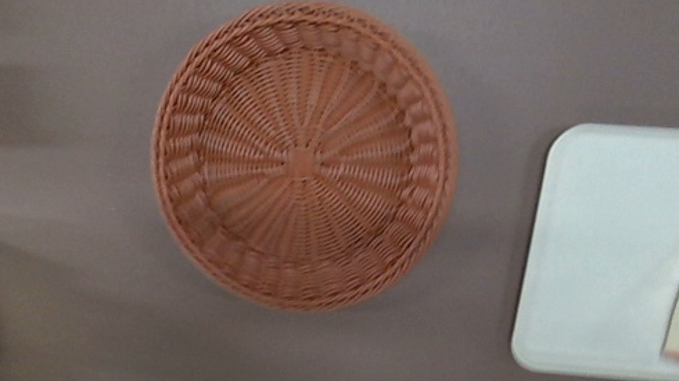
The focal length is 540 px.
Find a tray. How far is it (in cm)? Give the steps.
Location: (599, 259)
Edges: (620, 377), (634, 127)
Size in pixels = √((634 - 620)² + (377 - 127)²) = 250 px
Actual size ≈ 27.2 cm
Distance from the camera = focal length · actual size / size in pixels = 540 · 27.2 / 250 = 58.8 cm
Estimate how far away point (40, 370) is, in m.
0.68
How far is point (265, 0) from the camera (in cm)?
52.4
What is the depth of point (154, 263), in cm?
61.9
